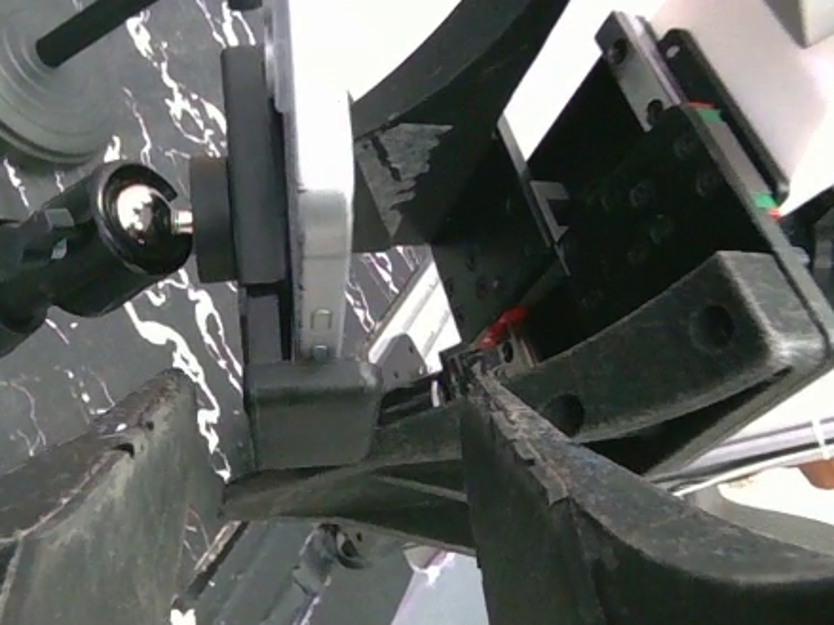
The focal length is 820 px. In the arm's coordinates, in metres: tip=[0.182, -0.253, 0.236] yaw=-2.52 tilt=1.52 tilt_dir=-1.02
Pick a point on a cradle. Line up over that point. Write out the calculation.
Cradle: pixel (308, 396)
Where the gripper would land: (325, 390)
Gap right in the picture: about -0.006 m
Gap up in the picture: about -0.005 m
Picture right, in the arm's axes = (cos(yaw), sin(yaw)) = (cos(-2.52), sin(-2.52)) = (-0.813, -0.582)
Picture up, in the arm's axes = (-sin(yaw), cos(yaw)) = (0.582, -0.813)
Move = gap right * picture right + gap up * picture up = -0.006 * (-0.813, -0.582) + (-0.005) * (0.582, -0.813) = (0.002, 0.008) m
Goal = tip + move = (0.182, -0.253) + (0.002, 0.008) = (0.184, -0.245) m
Length of the move = sqrt(0.002^2 + 0.008^2) = 0.008 m
Lined up before the move (within 0.02 m)? 0.008 < 0.02, so yes
